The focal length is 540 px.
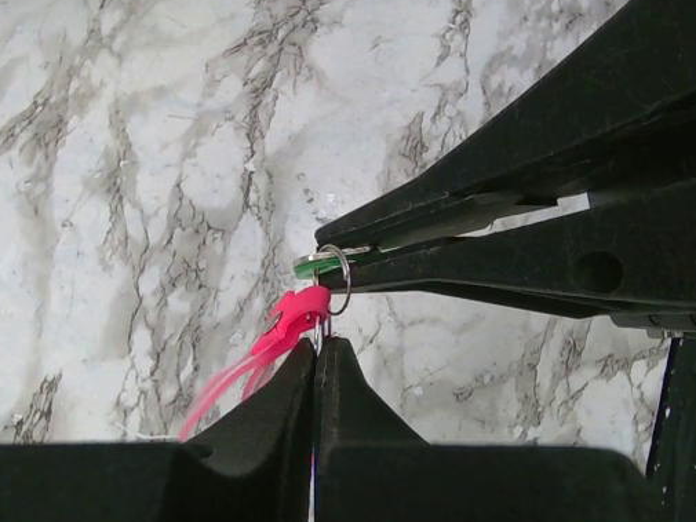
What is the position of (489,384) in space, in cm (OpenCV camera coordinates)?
(9.2, 8.0, 34.6)

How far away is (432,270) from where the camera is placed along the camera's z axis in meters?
0.122

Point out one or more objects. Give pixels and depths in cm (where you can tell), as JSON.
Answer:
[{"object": "keyring", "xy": [338, 278]}, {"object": "green key", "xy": [310, 267], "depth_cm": 14.9}]

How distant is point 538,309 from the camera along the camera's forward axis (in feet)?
0.488

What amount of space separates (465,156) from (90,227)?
329 millimetres

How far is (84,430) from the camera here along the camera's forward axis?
336 mm

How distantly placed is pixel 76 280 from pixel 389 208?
0.997 ft

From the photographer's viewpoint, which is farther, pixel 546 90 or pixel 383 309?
pixel 383 309

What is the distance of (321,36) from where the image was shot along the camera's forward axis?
417 millimetres

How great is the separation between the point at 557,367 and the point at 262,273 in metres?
0.205

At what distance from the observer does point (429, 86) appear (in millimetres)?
406

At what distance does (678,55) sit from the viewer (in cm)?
8.0

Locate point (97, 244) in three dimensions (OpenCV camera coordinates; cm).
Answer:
(-17.2, -1.1, 37.0)

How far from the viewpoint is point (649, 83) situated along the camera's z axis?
8.4 centimetres

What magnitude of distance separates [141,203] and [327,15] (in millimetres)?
201

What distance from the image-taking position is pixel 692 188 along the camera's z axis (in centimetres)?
7.9

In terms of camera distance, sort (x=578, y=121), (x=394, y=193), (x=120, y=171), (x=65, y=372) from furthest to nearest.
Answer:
(x=120, y=171) > (x=65, y=372) > (x=394, y=193) > (x=578, y=121)

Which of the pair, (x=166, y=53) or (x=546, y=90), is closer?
(x=546, y=90)
